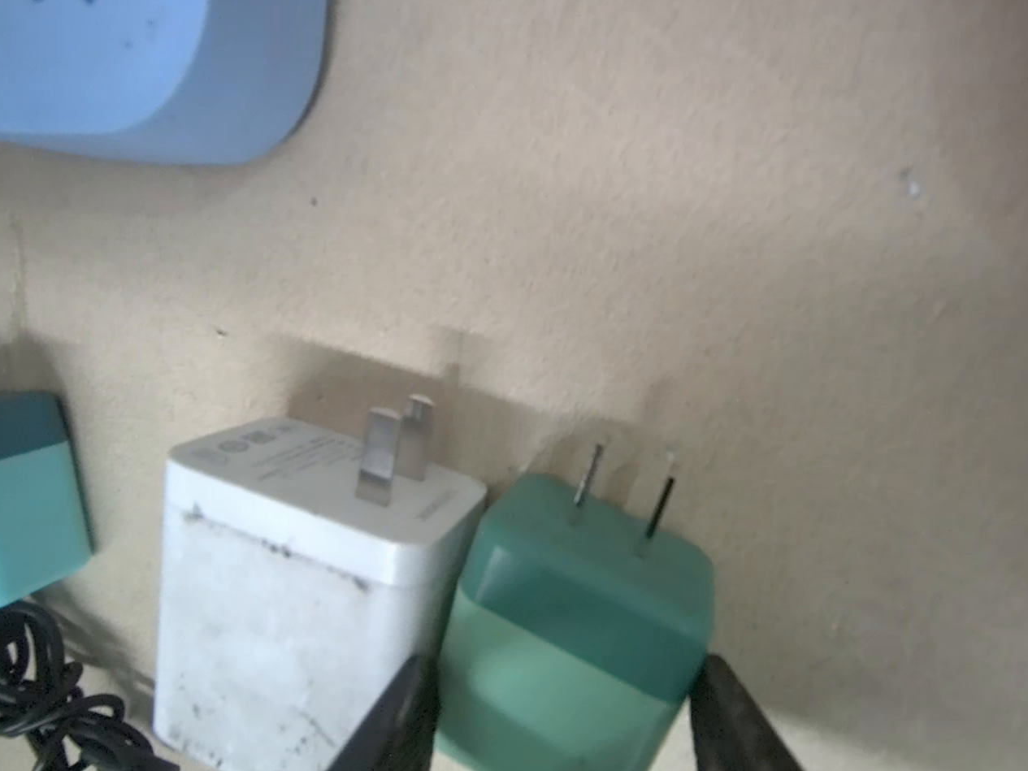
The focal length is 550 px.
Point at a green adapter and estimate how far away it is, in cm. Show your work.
Position in the image: (578, 634)
Edges: (463, 573), (690, 687)
Span in the image = sqrt((690 - 463)**2 + (687 - 573)**2) = 254 px
True span ~ 3.9 cm
Distance = focal length * true span / span in the image = 550 * 3.9 / 254 = 8.4 cm
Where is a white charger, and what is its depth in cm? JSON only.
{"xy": [318, 529], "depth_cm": 9.0}
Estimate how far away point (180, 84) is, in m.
0.086
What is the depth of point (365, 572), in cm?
8.9
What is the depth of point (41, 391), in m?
0.138
